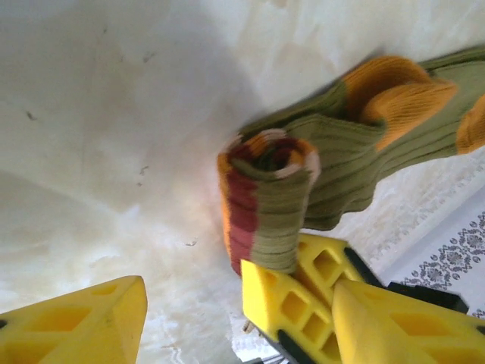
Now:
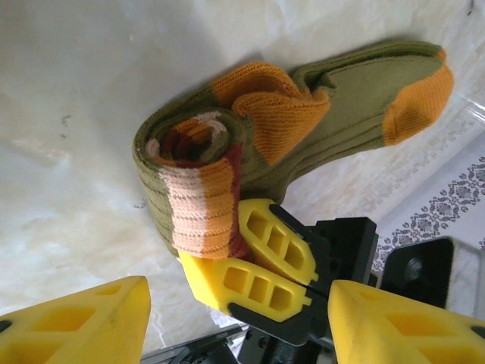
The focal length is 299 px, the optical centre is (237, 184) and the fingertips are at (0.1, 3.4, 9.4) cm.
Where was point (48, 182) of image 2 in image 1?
[119, 224]
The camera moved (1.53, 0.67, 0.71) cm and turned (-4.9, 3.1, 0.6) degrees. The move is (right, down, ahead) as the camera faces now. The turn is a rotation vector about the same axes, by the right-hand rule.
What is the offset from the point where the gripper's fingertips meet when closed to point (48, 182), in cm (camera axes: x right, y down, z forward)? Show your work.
Same point in image 1: (119, 224)
Lens distortion: small
Without the rotation = (119, 224) rotated by (4.9, -3.1, -0.6) degrees = (101, 200)
Parallax in x = 101 - 48 = 53 px
Pixels from centre = 101 - 237 = -136 px
Depth = (focal length * move right - pixels from centre * move ahead) / parallax = (299 * 1.53 - (-136) * 0.71) / 53 = (457.47 - (-96.56)) / 53 = 554.03 / 53 = 10.5 cm
Right of the camera = (x - centre x) * depth / focal length = (48 - 237) * 10.5 / 299 = -6.6 cm
Down from the camera = (y - centre y) * depth / focal length = (182 - 184) * 10.5 / 299 = -0.1 cm
Offset = (right, down, depth) - fingertips = (-6.6, -0.1, 10.5) - (0.1, 3.4, 9.4) = (-6.7, -3.5, 1.1) cm
Between the fingers? no
